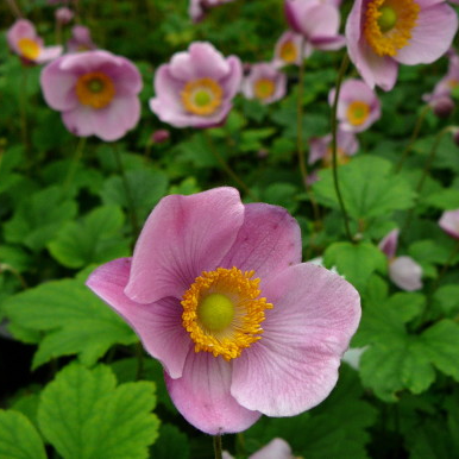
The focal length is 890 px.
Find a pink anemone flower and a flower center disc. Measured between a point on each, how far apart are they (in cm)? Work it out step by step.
Pink anemone flower: pixel (232, 309), depth: about 21.1 cm
Flower center disc: pixel (224, 312), depth: about 20.9 cm
Difference in the image plane: about 0.2 cm
Depth difference = 21.1 - 20.9 = 0.2 cm
Total distance = sqrt(difference in the image plane^2 + depth difference^2) = sqrt(0.2^2 + 0.2^2) = 0.3 cm
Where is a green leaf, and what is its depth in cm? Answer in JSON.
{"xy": [68, 321], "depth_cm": 27.7}
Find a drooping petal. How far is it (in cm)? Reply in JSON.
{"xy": [297, 343], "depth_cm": 20.5}
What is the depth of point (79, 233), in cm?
34.3
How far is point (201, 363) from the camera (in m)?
0.21
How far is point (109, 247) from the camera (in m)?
0.34
